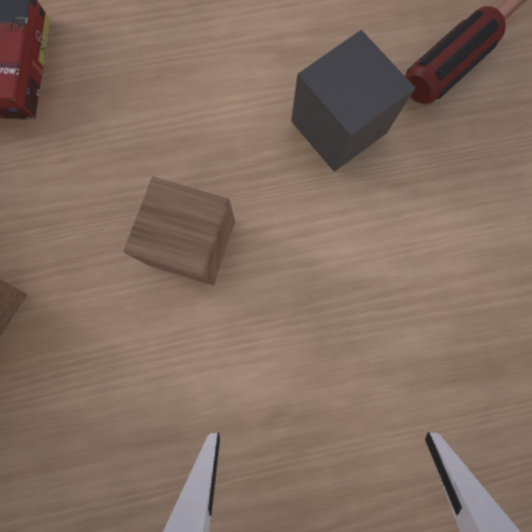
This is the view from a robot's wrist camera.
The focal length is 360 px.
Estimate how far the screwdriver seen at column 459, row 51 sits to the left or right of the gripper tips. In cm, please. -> Right: 8.9 centimetres.
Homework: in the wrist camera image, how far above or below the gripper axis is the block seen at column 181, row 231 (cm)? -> Up: 4.4 centimetres.
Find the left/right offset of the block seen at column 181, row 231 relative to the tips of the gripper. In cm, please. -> Left: 5.9 centimetres.
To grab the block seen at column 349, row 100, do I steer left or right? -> Right.
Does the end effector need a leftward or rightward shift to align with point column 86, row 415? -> Left.
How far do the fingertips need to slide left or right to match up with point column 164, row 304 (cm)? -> Left: 7.7 centimetres.
